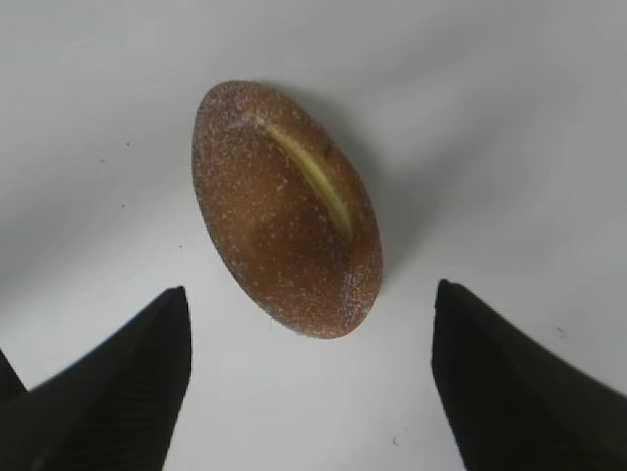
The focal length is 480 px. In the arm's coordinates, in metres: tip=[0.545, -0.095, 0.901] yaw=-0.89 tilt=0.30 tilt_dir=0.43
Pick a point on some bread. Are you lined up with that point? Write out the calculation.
Bread: pixel (278, 215)
Spot straight below the gripper: (297, 268)
Gap right in the picture ≈ -0.006 m
Gap up in the picture ≈ 0.019 m
Picture right, in the arm's axes = (cos(yaw), sin(yaw)) = (cos(-0.89), sin(-0.89)) = (0.629, -0.777)
Picture up, in the arm's axes = (-sin(yaw), cos(yaw)) = (0.777, 0.629)
Move = gap right × picture right + gap up × picture up = -0.006 × (0.629, -0.777) + 0.019 × (0.777, 0.629) = (0.011, 0.017) m
Target = tip + move = (0.545, -0.095) + (0.011, 0.017) = (0.556, -0.078) m
Length of the move = √(0.011² + 0.017²) = 0.02025 m
Lined up (within 0.02 m)? 0.02025 ≥ 0.02, so no
